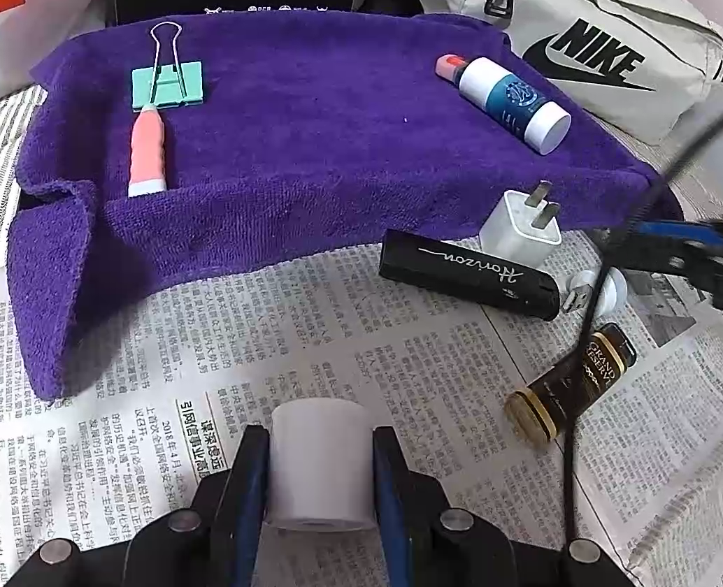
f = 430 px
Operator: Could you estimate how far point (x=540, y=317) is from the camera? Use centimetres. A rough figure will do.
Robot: 17 cm
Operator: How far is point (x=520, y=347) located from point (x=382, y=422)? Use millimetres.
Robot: 69 mm
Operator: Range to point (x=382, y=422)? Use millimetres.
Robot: 135 mm
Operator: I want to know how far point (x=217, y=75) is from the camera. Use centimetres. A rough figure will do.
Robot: 24 cm
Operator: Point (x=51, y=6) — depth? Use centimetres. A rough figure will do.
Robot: 19 cm
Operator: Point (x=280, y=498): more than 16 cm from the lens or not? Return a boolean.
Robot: false
